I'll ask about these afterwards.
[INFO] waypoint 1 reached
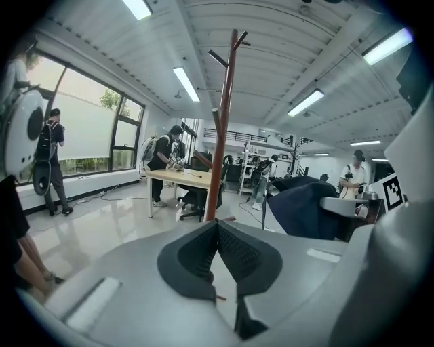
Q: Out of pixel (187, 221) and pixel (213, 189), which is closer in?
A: pixel (213, 189)
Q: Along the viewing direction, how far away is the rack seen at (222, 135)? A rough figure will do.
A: ~0.3 meters
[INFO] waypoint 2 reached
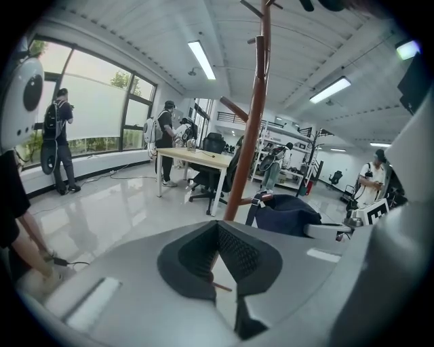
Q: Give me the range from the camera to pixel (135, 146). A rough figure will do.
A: ~2.6 meters
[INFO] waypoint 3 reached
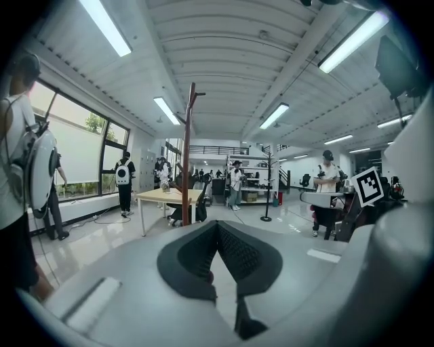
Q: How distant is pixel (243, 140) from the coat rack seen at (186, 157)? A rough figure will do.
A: ~3.9 meters
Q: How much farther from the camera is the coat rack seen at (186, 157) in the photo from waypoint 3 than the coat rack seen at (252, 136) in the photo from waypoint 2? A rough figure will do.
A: 0.3 meters
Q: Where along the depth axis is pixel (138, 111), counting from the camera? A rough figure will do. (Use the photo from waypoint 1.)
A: ~2.5 meters
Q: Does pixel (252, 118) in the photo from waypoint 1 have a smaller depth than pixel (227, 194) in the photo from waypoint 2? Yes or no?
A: no
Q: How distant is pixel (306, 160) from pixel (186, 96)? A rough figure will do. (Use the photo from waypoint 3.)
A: ~6.7 meters
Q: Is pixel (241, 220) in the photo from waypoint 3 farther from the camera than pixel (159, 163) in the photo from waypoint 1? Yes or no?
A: yes
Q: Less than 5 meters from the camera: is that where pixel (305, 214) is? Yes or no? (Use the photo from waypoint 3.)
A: yes
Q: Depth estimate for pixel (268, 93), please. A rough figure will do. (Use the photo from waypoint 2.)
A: ~2.5 meters
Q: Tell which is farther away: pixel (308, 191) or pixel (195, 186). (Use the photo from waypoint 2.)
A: pixel (308, 191)
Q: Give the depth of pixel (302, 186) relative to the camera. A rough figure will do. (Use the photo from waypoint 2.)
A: ~2.8 meters
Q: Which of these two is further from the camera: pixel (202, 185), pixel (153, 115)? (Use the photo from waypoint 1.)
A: pixel (153, 115)
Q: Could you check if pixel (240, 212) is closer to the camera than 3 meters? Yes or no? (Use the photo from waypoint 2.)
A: yes
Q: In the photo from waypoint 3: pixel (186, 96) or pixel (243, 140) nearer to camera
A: pixel (186, 96)
